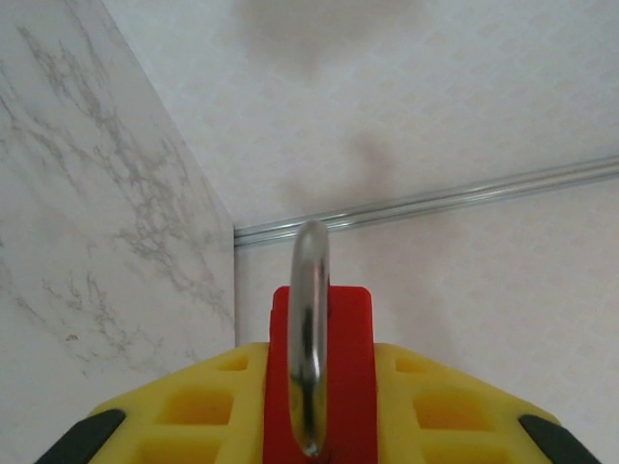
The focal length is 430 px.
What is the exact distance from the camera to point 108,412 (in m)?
0.065

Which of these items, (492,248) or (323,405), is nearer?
(323,405)

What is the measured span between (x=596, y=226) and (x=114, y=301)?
2.804 feet

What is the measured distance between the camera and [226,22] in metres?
0.544

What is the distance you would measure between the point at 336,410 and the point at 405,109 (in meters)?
0.673

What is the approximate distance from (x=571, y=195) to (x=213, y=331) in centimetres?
75.1

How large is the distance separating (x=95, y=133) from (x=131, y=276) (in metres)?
0.154

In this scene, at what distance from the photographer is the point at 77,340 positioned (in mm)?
353

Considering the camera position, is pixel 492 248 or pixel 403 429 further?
pixel 492 248

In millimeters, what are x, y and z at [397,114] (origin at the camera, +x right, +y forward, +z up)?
(145, 695, 194)

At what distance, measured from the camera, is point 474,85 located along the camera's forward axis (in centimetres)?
65.8

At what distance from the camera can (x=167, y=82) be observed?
0.611 meters

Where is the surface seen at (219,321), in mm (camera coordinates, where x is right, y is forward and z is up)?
(-151, 708, -150)

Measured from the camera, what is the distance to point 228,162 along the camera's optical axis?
0.760 meters

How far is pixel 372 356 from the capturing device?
0.268 feet

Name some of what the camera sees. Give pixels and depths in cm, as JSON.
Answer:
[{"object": "steel shackle", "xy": [311, 335], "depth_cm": 6.4}]

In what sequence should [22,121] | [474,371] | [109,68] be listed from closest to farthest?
1. [22,121]
2. [109,68]
3. [474,371]

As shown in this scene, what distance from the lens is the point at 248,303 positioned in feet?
2.828
